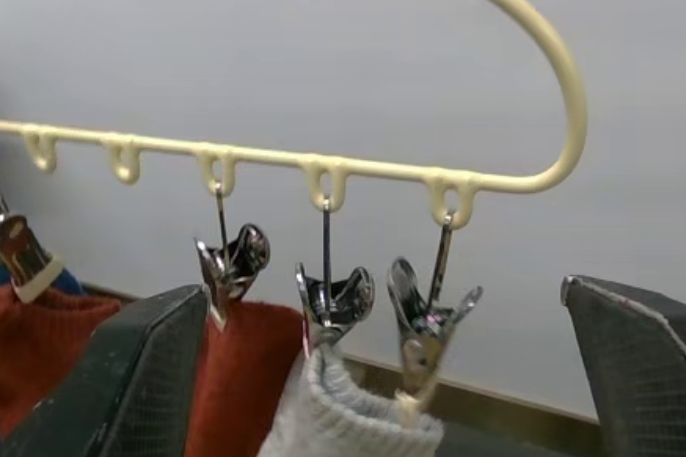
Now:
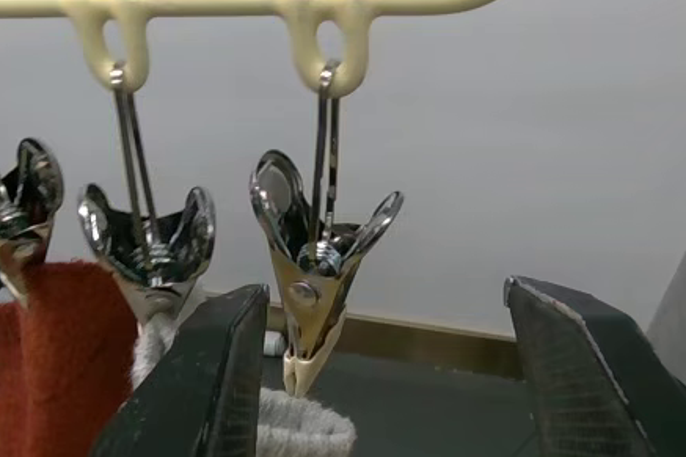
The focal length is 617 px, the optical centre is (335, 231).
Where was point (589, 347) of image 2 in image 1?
on the gripper
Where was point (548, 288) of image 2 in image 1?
on the gripper
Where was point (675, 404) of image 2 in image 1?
on the gripper
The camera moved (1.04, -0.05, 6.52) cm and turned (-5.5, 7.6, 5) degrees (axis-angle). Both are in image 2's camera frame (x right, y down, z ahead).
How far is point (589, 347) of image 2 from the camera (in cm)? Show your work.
Same point in image 1: it moves with the camera, so can't triangulate
Depth by eye ≈ 7.5 cm
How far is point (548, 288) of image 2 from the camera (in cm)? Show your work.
Same point in image 1: it moves with the camera, so can't triangulate
Depth by eye ≈ 9.7 cm
